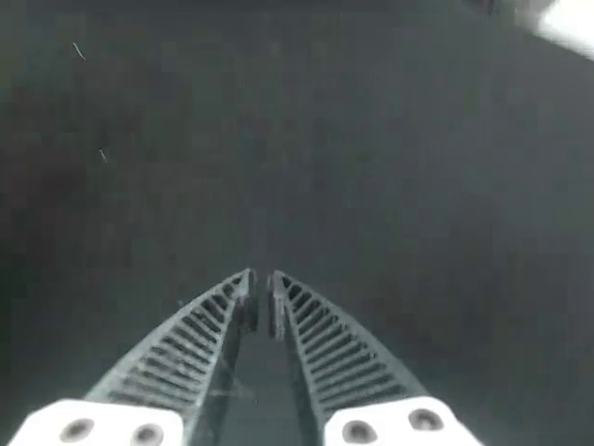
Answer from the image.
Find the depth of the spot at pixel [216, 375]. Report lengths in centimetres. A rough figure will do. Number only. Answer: 9
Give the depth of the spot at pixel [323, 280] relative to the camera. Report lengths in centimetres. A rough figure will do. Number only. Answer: 28
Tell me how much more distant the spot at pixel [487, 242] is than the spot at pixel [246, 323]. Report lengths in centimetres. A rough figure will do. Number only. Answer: 18
